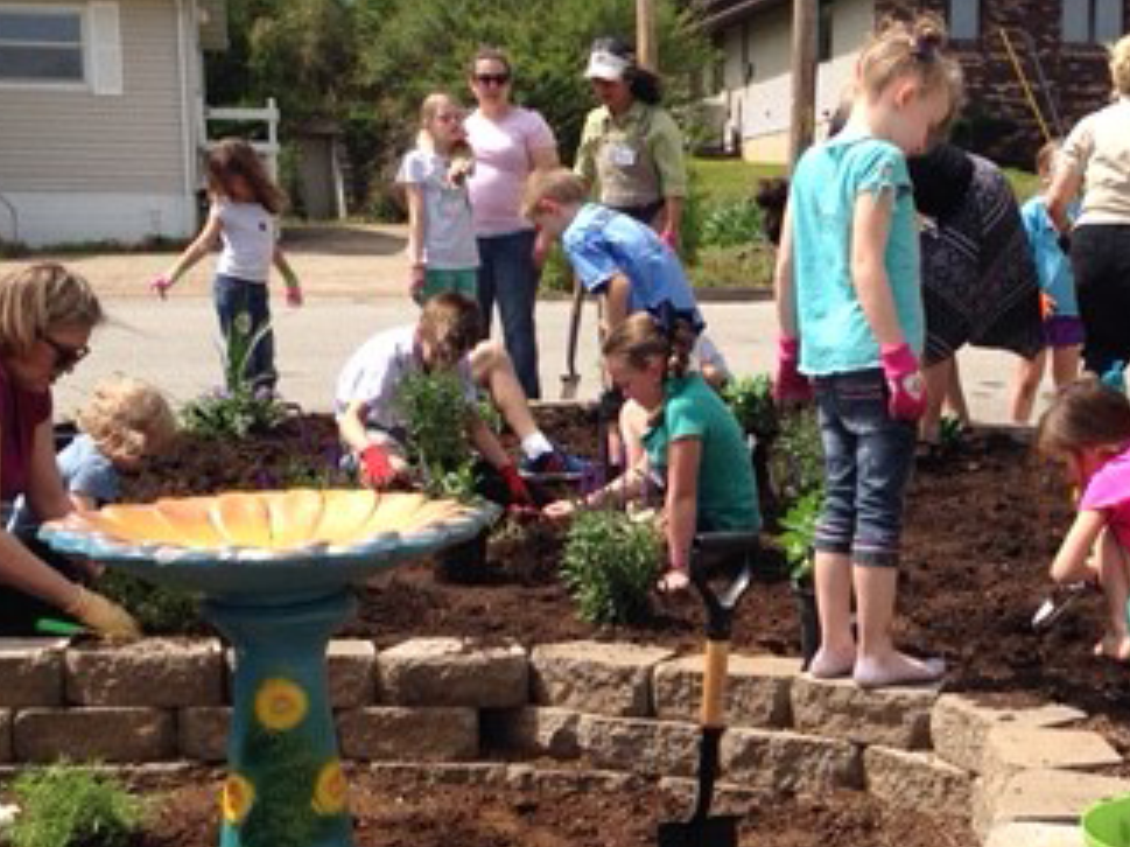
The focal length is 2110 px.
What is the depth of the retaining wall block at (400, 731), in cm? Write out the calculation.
Endpoints: (339, 733), (479, 737)
True span ≈ 34.1 cm
Apparent span = √((479 - 339)² + (737 - 733)²) = 140 px
Distance from the camera = focal length × true span / apparent span = 2110 × 34.1 / 140 = 513.9 cm
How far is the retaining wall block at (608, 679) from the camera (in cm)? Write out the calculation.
Endpoints: (530, 652), (665, 660)
True span ≈ 32.6 cm
Apparent span = √((665 - 530)² + (660 - 652)²) = 135 px
Distance from the camera = focal length × true span / apparent span = 2110 × 32.6 / 135 = 509.5 cm
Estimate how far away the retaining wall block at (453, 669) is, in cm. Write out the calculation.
Endpoints: (377, 669), (531, 677)
True span ≈ 37.3 cm
Apparent span = √((531 - 377)² + (677 - 669)²) = 154 px
Distance from the camera = focal length × true span / apparent span = 2110 × 37.3 / 154 = 511.1 cm
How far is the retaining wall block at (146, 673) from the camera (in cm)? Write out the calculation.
Endpoints: (65, 673), (227, 673)
True span ≈ 38.2 cm
Apparent span = 227 - 65 = 162 px
Distance from the camera = focal length × true span / apparent span = 2110 × 38.2 / 162 = 497.5 cm
